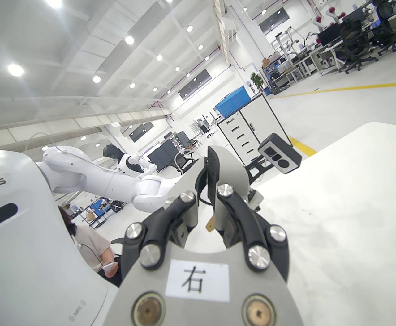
* **lens-to-pixel 164,147 distance (centimetres):** 386
* **depth at pixel 169,26 (centimetres):** 407
* **the white drawer cabinet at 244,132 depth (centimetres):** 213
* **depth margin pixel 322,41 over the blue box at 233,103 (centimetres):** 226
* **direct distance the blue box at 233,103–pixel 351,263 (centimetres):** 184
* **lens-to-pixel 129,278 distance (centimetres):** 6
